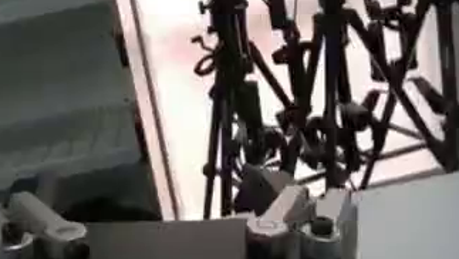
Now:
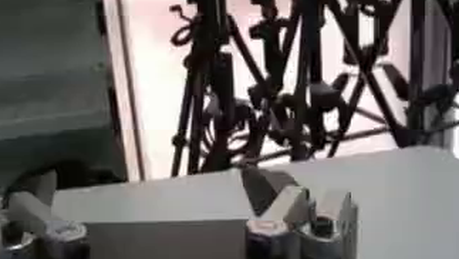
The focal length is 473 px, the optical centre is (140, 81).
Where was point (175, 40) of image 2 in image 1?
[198, 70]
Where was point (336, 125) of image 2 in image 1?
[370, 144]
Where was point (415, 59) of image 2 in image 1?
[447, 71]
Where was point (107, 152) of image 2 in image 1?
[136, 188]
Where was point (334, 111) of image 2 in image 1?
[367, 130]
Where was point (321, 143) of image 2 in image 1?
[356, 163]
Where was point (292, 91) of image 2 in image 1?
[321, 113]
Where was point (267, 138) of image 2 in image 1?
[300, 162]
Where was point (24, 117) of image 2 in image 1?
[55, 158]
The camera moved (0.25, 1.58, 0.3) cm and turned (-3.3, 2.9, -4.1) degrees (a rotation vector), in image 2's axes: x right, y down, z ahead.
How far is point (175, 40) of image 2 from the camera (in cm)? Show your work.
In image 1: (198, 70)
Lens distortion: small
With the camera's turn undone = (198, 70) rotated by (3.3, -2.9, 4.1) degrees = (176, 46)
Parallax in y = 46 - 40 = 6 px, too small to triangulate
Depth by eye ≈ 134.1 cm
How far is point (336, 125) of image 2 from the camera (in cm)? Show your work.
In image 1: (370, 144)
Lens distortion: small
With the camera's turn undone = (370, 144) rotated by (3.3, -2.9, 4.1) degrees = (336, 130)
Parallax in y = 130 - 125 = 5 px, too small to triangulate
Depth by eye ≈ 133.3 cm
